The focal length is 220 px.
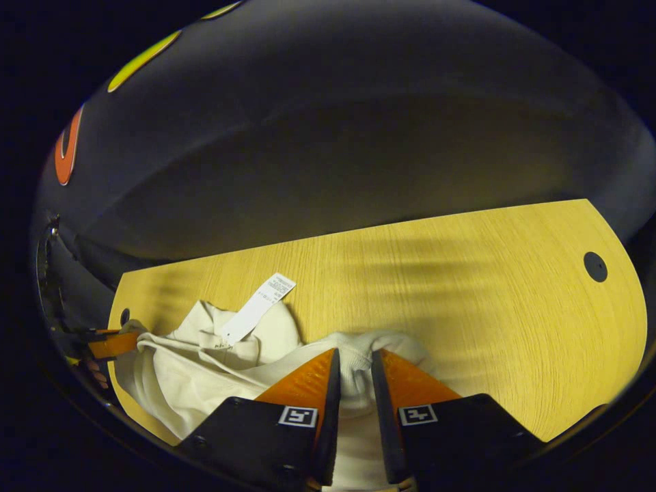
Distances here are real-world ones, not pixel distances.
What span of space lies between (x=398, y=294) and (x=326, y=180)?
0.154m

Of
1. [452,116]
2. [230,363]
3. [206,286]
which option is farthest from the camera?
[206,286]

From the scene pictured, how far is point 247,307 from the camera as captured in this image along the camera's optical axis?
0.232 metres

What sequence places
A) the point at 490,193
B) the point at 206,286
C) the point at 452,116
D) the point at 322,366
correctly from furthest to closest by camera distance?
the point at 206,286 → the point at 490,193 → the point at 452,116 → the point at 322,366

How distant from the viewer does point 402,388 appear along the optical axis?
3.11 inches

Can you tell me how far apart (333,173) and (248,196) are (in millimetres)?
104

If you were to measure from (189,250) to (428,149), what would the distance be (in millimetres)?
396

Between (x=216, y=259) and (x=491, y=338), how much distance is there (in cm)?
38.5

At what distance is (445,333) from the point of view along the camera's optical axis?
0.164 meters

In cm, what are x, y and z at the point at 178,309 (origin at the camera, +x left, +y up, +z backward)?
(24.1, -10.8, -27.3)

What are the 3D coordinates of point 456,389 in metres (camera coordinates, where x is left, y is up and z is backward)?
(-0.105, -0.141, -0.124)

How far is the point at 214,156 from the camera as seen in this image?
190mm

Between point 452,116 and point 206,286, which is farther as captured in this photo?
point 206,286

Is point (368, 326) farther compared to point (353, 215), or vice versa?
point (353, 215)

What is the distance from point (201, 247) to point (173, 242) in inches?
2.33

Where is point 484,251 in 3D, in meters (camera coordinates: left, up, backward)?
(-0.182, -0.006, -0.208)

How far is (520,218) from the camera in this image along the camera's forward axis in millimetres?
221

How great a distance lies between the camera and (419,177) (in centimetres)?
21.4

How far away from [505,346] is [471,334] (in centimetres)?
4.0

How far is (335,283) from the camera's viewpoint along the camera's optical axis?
237 millimetres

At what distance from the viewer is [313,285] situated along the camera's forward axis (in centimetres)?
24.2

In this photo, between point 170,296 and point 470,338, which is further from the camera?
point 170,296

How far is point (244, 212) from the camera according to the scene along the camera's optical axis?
26.4cm
